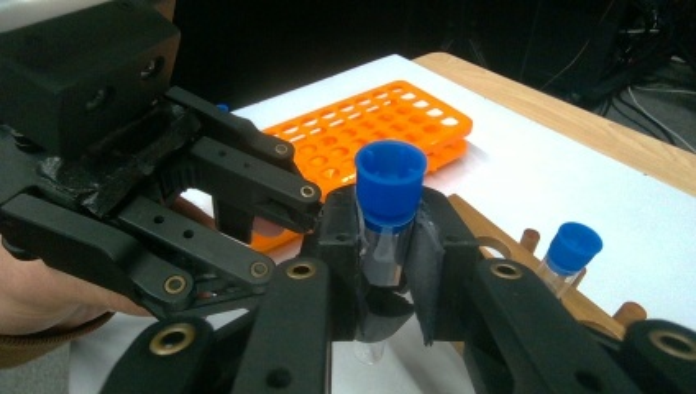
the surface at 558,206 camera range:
319 mm
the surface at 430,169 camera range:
349 mm
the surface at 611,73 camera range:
1492 mm
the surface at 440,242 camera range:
73 mm
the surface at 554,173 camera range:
350 mm
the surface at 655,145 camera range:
396 mm
